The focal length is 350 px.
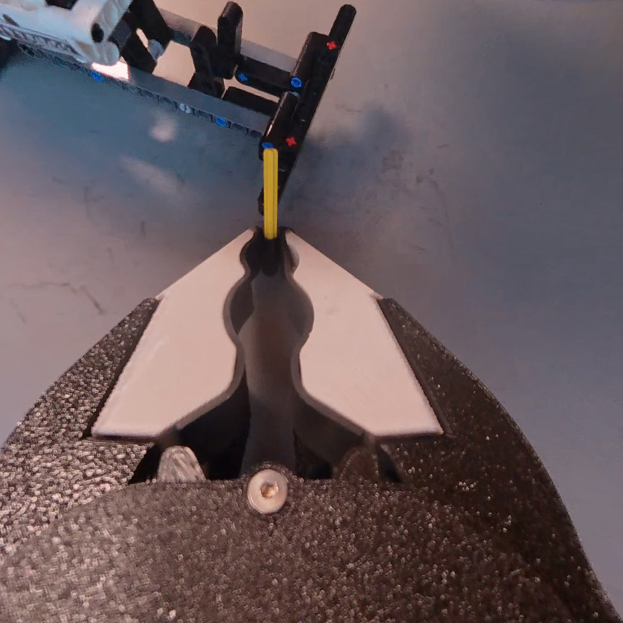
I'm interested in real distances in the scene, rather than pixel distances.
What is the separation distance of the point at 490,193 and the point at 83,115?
20.1 cm

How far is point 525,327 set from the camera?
16.8cm

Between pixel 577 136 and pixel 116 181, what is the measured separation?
234 mm

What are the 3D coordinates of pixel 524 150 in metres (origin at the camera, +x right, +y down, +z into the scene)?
(0.107, -0.084, 0.182)

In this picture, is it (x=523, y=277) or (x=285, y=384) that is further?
(x=523, y=277)

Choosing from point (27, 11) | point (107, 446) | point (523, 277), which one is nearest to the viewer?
point (107, 446)

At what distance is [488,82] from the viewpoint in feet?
0.61

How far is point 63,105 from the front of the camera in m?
0.14

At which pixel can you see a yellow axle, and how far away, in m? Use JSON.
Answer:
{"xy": [270, 193], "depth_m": 0.125}

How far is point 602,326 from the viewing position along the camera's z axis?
174mm

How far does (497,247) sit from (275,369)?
118 mm

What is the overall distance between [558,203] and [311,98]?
133mm

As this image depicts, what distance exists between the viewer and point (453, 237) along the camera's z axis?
0.555 ft

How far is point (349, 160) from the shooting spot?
16.6 cm

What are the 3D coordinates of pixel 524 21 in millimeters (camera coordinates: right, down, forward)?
(121, -168, 194)

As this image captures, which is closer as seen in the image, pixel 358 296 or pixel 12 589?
pixel 12 589

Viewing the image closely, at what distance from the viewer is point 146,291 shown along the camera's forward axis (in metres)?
0.14

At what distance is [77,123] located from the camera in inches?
5.72

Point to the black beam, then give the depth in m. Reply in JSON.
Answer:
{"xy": [305, 98], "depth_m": 0.136}
